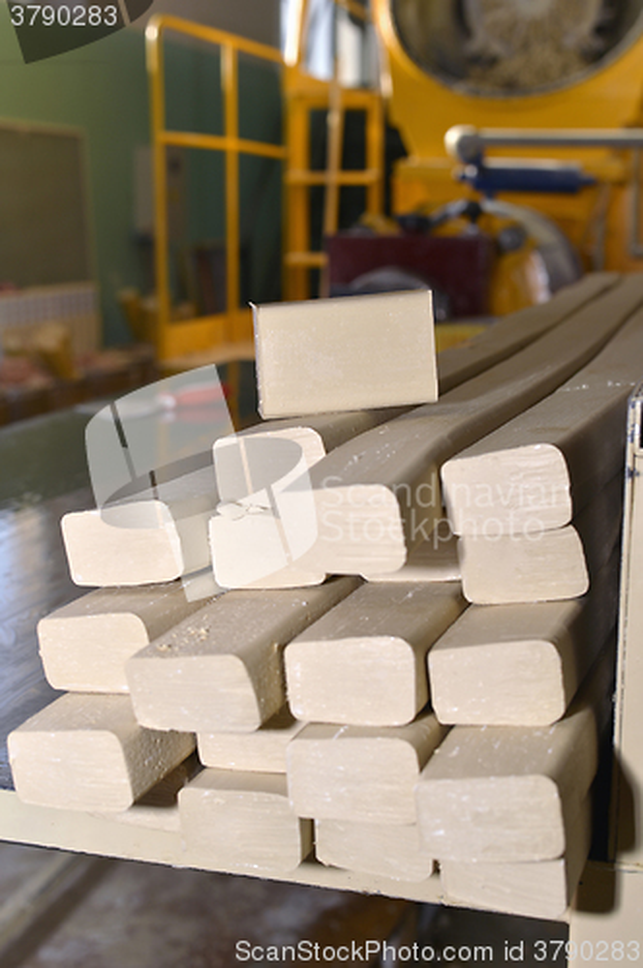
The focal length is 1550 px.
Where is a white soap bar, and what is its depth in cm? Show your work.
Position in the image: (225, 661)
Endpoints: (138, 717), (357, 579)
Span in the image = √((357 - 138)² + (717 - 579)²) = 259 px
True span ≈ 15.8 cm
Distance from the camera = focal length · true span / span in the image = 1550 · 15.8 / 259 = 94.6 cm
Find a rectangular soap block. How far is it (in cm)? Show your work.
Position in the image: (91, 754)
Endpoints: (10, 757), (192, 750)
Span in the image = √((192 - 10)² + (757 - 750)²) = 182 px
True span ≈ 11.6 cm
Distance from the camera = focal length · true span / span in the image = 1550 · 11.6 / 182 = 98.8 cm
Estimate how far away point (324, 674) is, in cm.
94.5
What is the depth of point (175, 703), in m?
0.948
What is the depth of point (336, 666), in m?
0.941
